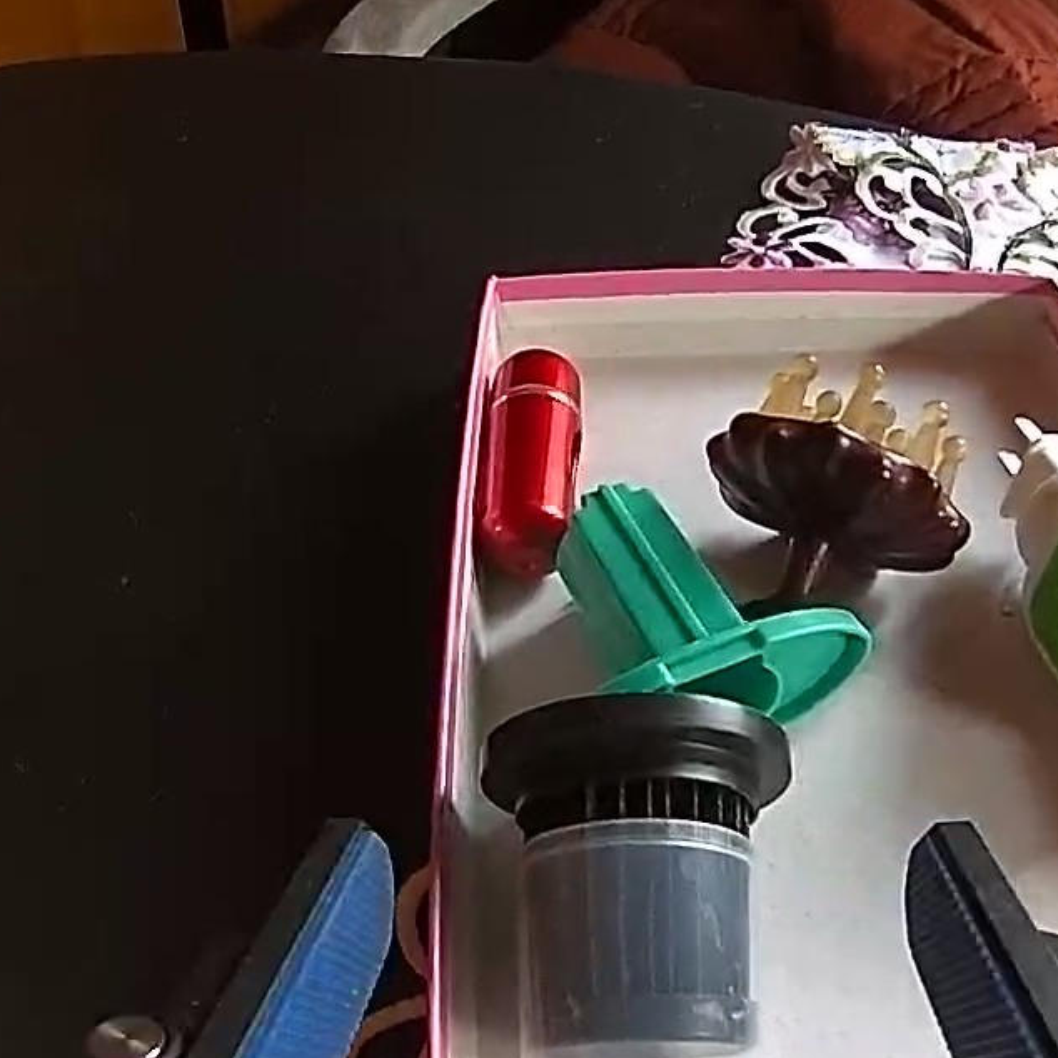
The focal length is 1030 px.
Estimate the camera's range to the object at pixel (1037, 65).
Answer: 61.6 cm.
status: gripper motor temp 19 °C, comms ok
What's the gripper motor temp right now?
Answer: The gripper motor is at 19 °C.
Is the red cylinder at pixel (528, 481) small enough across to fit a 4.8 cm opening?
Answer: Yes.
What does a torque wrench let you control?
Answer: How tightly a fastener is turned
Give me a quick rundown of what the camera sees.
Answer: A shallow box with a pink rim and white inside sits on a black table, holding a shiny red cylinder, a green plastic piece, a dark brown scalloped item with cream prongs and a clear container with a black lid. Two gripper fingers show at the bottom, one with a blue face. A patterned lacy cloth and some reddish-brown fabric are at the top right.
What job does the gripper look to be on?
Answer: Probably picking items from a box
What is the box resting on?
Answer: A black tabletop with a curved edge
